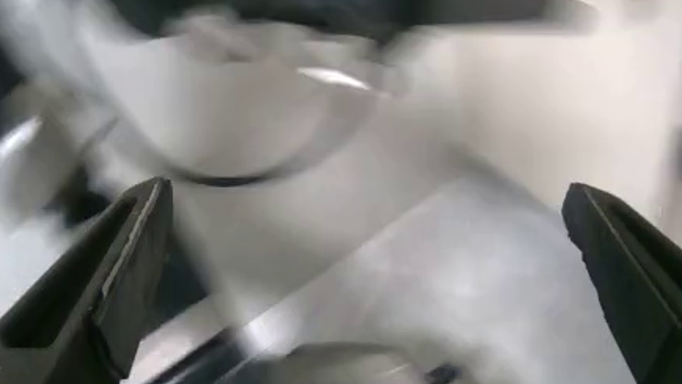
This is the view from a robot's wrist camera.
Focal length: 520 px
The depth offset of the spot at [399, 166] relative to the spot at [583, 123] is 0.341 m.
From the viewpoint of this photo, the spot at [382, 320] is 0.977 m away.
Of the spot at [670, 76] and the spot at [190, 224], the camera is closer to the spot at [670, 76].
The image puts the spot at [374, 295] at a depth of 1.017 m.
The spot at [187, 296] appears at a camera distance of 0.512 m.
Going straight from the spot at [187, 296] to the spot at [583, 123] covers 0.540 m.
